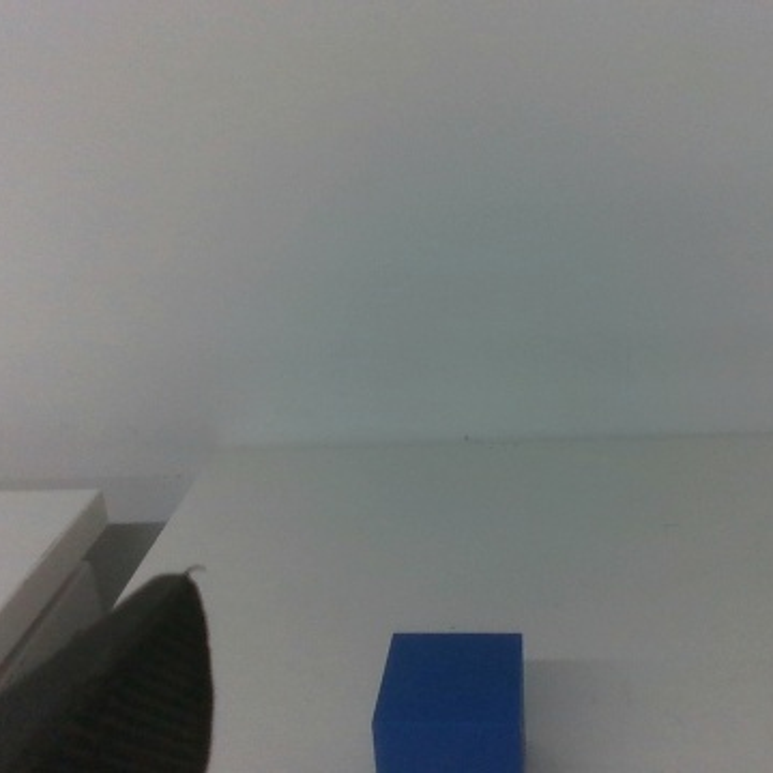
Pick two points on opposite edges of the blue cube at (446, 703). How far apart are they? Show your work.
Actual span ~ 5.2 cm
Endpoints: (376, 703), (522, 703)
Span in the image = 522 - 376 = 146 px
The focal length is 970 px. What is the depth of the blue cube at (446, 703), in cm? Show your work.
Depth = focal length * actual span / span in the image = 970 * 5.2 / 146 = 34.5 cm
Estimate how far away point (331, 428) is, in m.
0.664
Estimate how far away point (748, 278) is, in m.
0.614
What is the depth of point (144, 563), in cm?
53.6
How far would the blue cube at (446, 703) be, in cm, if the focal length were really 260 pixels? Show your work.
Depth = focal length * actual span / span in the image = 260 * 5.2 / 146 = 9.3 cm
